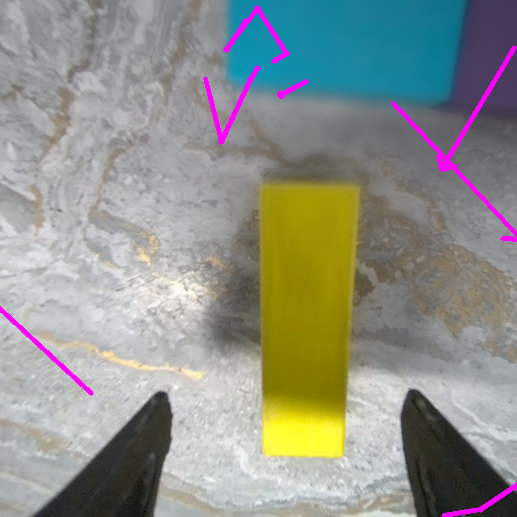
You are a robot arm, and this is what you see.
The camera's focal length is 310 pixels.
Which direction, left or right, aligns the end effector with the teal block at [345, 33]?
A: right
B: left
A: right
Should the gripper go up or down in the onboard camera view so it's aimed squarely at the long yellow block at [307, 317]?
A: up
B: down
A: up
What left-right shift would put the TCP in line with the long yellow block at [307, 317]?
right by 0.004 m
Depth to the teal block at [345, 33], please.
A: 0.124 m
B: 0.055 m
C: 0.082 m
C: 0.082 m
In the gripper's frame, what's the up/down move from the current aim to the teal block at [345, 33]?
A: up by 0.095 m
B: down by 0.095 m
A: up by 0.095 m
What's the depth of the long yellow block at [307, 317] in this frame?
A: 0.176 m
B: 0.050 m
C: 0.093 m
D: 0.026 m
C: 0.093 m
